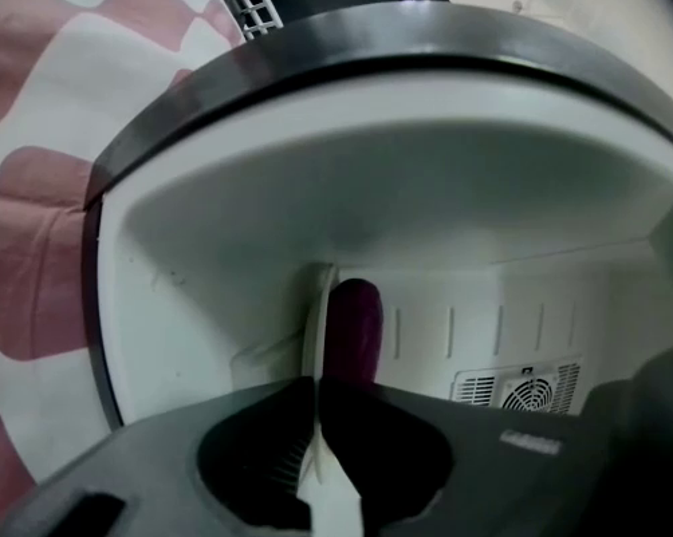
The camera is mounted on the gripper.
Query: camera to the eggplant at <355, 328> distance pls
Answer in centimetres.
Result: Estimated at 14.6 cm.
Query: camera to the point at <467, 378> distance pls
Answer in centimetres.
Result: Estimated at 20.7 cm.
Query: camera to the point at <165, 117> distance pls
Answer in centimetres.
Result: Estimated at 8.3 cm.
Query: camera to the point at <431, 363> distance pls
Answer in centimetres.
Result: Estimated at 21.7 cm.
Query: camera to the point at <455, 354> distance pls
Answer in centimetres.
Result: Estimated at 21.2 cm.
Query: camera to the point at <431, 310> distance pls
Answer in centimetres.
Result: Estimated at 22.0 cm.
